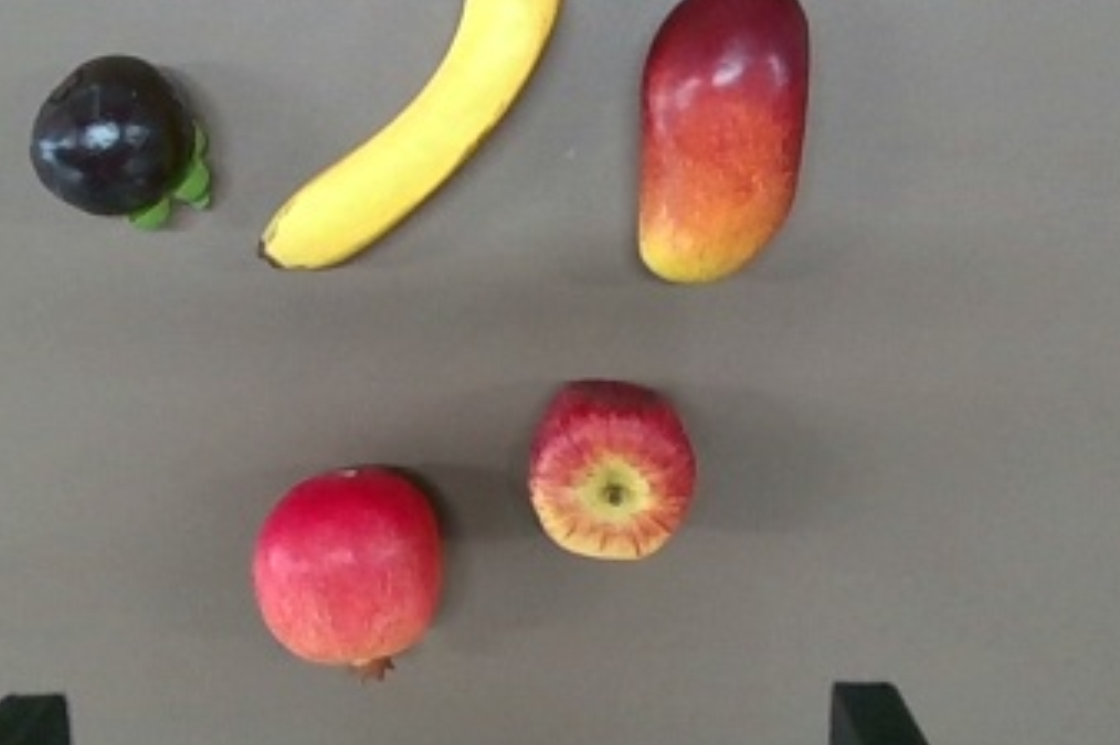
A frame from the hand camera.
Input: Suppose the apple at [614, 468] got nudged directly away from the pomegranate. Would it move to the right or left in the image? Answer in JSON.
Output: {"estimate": "right"}
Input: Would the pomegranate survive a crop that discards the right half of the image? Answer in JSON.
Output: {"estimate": "yes"}
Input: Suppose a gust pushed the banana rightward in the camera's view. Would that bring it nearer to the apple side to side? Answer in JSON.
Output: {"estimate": "yes"}
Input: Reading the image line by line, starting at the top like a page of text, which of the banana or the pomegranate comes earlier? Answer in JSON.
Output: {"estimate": "the banana"}
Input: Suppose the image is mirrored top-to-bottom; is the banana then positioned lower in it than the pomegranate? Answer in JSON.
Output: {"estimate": "yes"}
